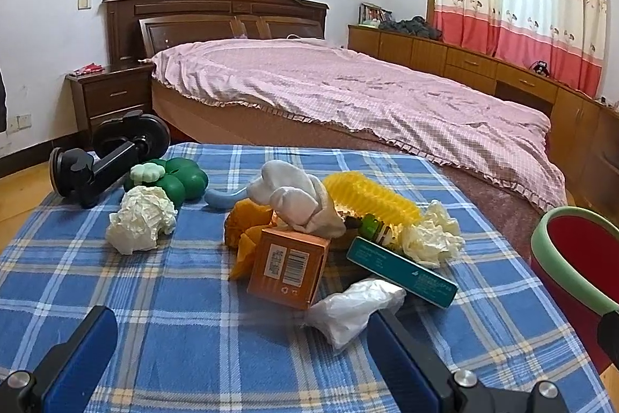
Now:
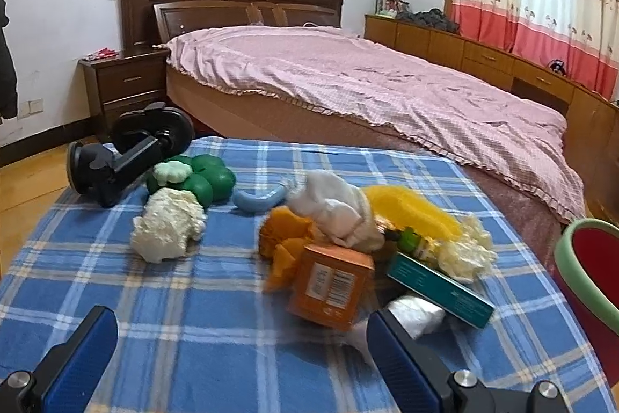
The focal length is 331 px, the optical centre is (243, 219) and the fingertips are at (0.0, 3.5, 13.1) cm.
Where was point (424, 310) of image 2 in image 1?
[385, 291]
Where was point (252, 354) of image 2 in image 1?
[216, 335]
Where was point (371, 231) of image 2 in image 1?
[330, 218]
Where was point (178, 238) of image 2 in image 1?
[149, 230]
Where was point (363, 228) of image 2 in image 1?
[321, 215]
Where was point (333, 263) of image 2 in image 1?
[288, 243]
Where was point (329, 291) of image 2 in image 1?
[284, 270]
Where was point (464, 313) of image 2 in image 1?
[425, 292]
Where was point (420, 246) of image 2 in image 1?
[381, 232]
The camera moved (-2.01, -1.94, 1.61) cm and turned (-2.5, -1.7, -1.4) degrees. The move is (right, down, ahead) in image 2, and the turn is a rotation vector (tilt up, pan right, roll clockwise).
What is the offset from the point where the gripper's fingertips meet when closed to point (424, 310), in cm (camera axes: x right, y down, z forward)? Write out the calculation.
Match in image 1: (385, 291)
Lens distortion: too large to triangulate
Depth by eye ≈ 19.7 cm
Right of the camera ≈ 12.5 cm
Down from the camera ≈ 6.3 cm
Offset = (right, down, depth) - fingertips = (12.5, 6.3, 19.7) - (0.0, 3.5, 13.1) = (12.5, 2.8, 6.6) cm
Between the fingers? no
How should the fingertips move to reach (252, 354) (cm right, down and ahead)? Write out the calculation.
Match in image 1: (216, 335)
Lens distortion: too large to triangulate
Depth by eye ≈ 20.5 cm
Right of the camera ≈ 0.6 cm
Down from the camera ≈ 8.9 cm
Offset = (right, down, depth) - fingertips = (0.6, 8.9, 20.5) - (0.0, 3.5, 13.1) = (0.6, 5.4, 7.4) cm
Between the fingers? no
